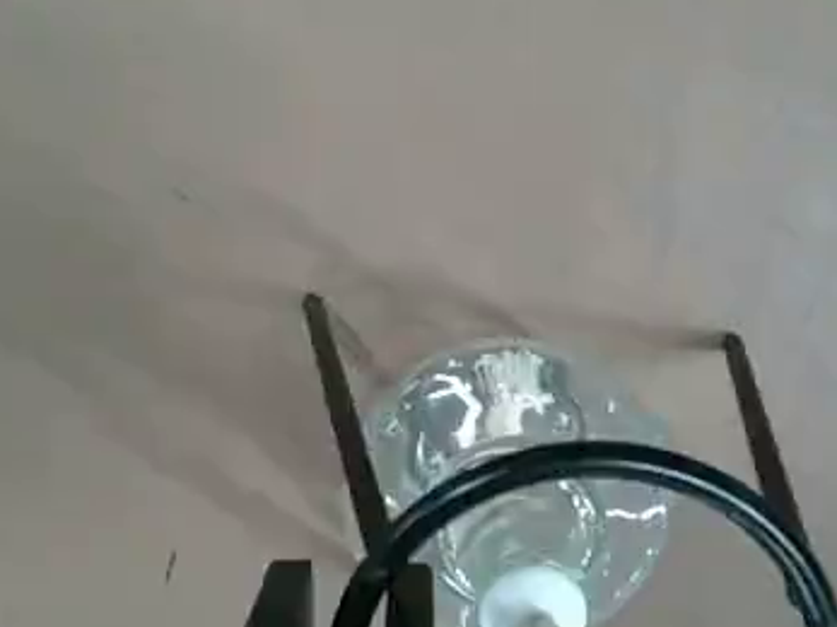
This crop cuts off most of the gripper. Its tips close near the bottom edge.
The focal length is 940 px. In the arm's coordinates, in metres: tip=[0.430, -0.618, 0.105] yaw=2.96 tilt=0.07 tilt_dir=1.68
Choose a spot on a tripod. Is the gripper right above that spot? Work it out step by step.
Tripod: at (592, 553)
Where the gripper would land: (352, 613)
Offset right in the image ≈ 0.050 m
Offset up in the image ≈ -0.014 m (measured parallel to the ground, though from here the point appears above the landing spot)
Image right, in the arm's axes = (cos(yaw), sin(yaw)) = (cos(2.96), sin(2.96)) = (-0.984, 0.181)
Image up, in the arm's axes = (-sin(yaw), cos(yaw)) = (-0.181, -0.984)
Move = offset right × image right + offset up × image up = 0.050 × (-0.984, 0.181) + (-0.014) × (-0.181, -0.984) = (-0.047, 0.023) m
Target = tip + move = (0.430, -0.618) + (-0.047, 0.023) = (0.383, -0.595) m
Length of the move = √((-0.047)² + 0.023²) = 0.052 m
Lined up (within 0.02 m)? 0.052 ≥ 0.02, so no
